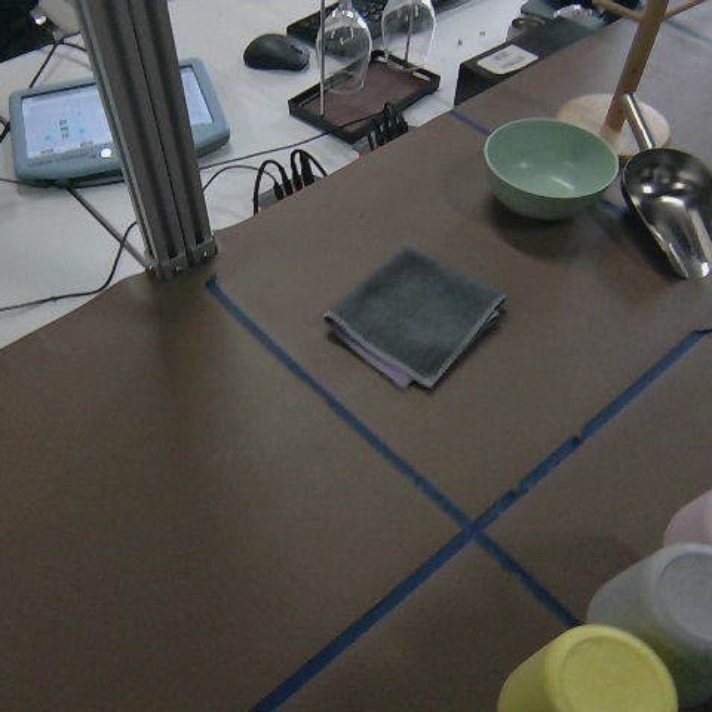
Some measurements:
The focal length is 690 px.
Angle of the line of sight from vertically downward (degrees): 39
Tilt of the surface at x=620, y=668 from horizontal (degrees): 9
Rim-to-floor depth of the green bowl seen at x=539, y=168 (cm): 4.4
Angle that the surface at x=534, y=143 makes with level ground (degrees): 51
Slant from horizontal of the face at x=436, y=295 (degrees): 2
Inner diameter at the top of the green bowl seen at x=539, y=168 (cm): 12.3
